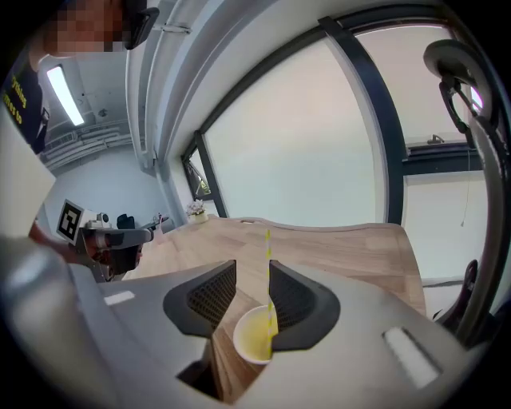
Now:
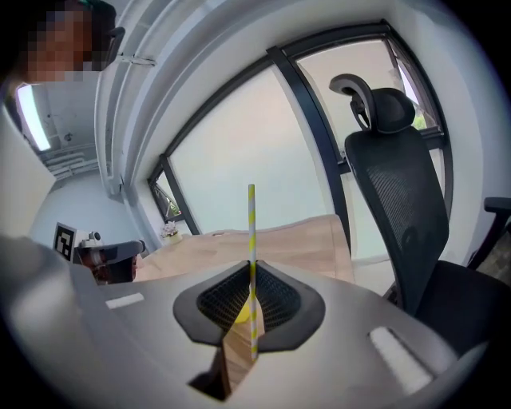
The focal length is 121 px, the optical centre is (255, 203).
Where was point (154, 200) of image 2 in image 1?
[186, 177]
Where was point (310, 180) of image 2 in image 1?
[364, 177]
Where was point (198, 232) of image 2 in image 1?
[225, 215]
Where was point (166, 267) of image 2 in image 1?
[185, 249]
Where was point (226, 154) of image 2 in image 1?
[266, 133]
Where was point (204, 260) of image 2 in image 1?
[228, 251]
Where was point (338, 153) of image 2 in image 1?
[404, 149]
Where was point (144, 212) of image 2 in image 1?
[174, 188]
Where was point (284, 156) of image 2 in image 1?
[337, 142]
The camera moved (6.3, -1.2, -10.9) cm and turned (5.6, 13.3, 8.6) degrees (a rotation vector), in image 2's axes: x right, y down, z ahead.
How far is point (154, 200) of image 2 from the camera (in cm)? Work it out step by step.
Same point in image 1: (186, 177)
Lens distortion: too large to triangulate
Depth: about 184.0 cm
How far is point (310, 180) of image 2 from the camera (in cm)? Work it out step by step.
Same point in image 1: (364, 177)
Lens distortion: too large to triangulate
Depth: about 77.1 cm
